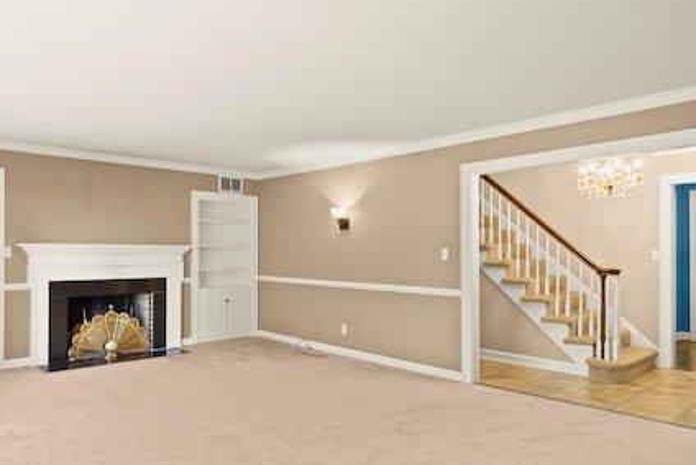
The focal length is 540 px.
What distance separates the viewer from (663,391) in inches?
206

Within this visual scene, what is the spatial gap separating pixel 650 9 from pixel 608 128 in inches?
72.6

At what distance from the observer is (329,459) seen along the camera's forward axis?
3284 mm

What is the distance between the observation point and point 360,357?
6352 mm

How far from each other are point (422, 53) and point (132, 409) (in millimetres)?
3381

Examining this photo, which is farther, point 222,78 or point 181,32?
point 222,78

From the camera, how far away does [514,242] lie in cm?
699

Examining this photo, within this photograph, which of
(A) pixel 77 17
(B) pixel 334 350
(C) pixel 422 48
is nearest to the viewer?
(A) pixel 77 17

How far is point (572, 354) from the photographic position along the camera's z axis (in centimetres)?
606

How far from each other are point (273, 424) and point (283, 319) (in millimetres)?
3527

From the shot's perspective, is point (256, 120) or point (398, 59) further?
point (256, 120)

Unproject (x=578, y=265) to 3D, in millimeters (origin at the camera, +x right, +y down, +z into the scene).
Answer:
(2768, 406, 6802)

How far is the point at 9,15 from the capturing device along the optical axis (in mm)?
2611

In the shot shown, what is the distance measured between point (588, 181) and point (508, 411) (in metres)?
3.36

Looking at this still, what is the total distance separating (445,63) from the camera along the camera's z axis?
11.4 feet

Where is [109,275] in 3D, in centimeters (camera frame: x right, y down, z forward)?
(-285, 51, 620)

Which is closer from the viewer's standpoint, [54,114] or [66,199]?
[54,114]

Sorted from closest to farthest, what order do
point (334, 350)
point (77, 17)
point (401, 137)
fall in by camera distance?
point (77, 17), point (401, 137), point (334, 350)

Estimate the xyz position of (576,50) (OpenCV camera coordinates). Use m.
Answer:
(1.32, -1.06, 3.31)

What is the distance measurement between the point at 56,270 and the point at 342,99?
3.86 metres

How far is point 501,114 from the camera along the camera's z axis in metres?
4.73

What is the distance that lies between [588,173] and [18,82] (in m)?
5.93

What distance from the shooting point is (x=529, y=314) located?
6.40 metres
